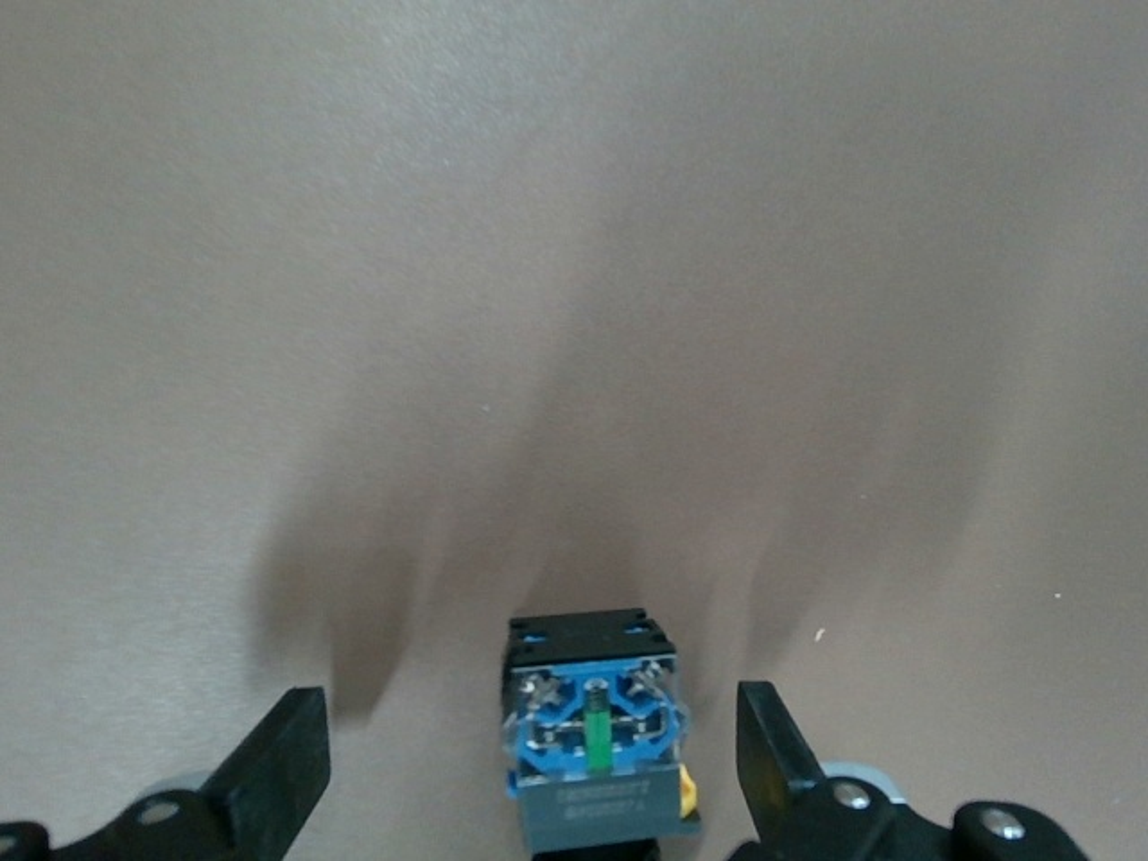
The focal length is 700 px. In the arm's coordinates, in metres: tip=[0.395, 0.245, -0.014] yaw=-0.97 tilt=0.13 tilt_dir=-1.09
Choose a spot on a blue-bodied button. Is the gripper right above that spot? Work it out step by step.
Blue-bodied button: at (596, 736)
Going straight down, the gripper lands at: (536, 701)
Error right in the image ≈ 0.010 m
Error up in the image ≈ 0.006 m (as if seen from straight overhead; perspective puts the point's pixel below the landing spot)
Image right, in the arm's axes = (cos(yaw), sin(yaw)) = (cos(-0.97), sin(-0.97)) = (0.565, -0.825)
Image up, in the arm's axes = (-sin(yaw), cos(yaw)) = (0.825, 0.565)
Move = error right * image right + error up * image up = 0.010 * (0.565, -0.825) + 0.006 * (0.825, 0.565) = (0.011, -0.005) m
New position = tip + move = (0.395, 0.245) + (0.011, -0.005) = (0.406, 0.240) m
Length of the move = sqrt(0.011^2 + (-0.005)^2) = 0.012 m
Lined up (within 0.02 m)? 0.012 < 0.02, so yes
